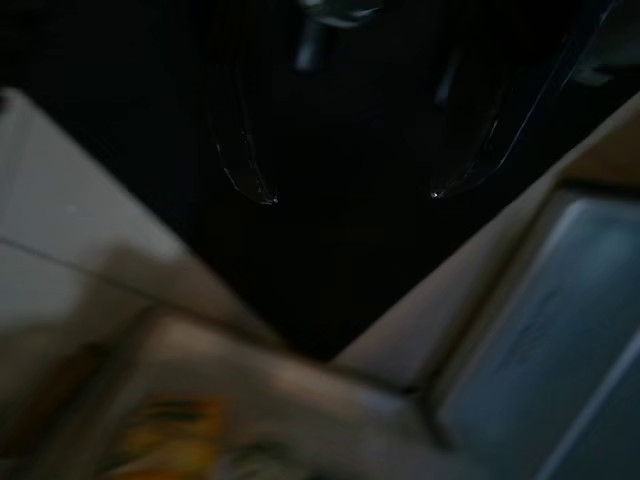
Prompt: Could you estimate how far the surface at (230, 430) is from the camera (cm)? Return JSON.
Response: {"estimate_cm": 35.0}

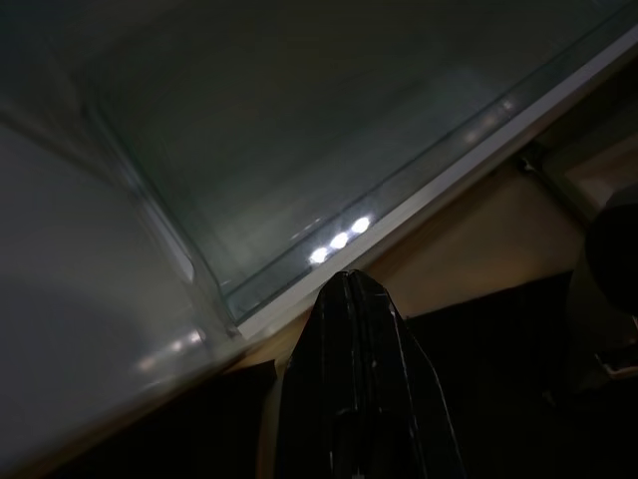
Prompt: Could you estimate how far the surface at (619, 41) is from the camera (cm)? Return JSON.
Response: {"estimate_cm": 31.8}

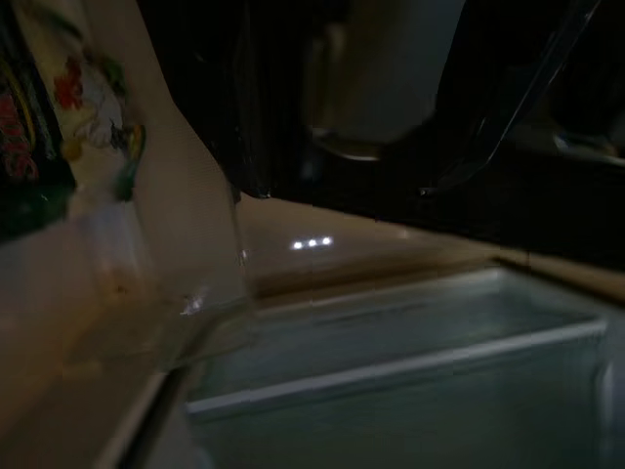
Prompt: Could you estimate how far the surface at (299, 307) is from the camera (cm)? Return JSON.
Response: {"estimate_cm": 59.8}

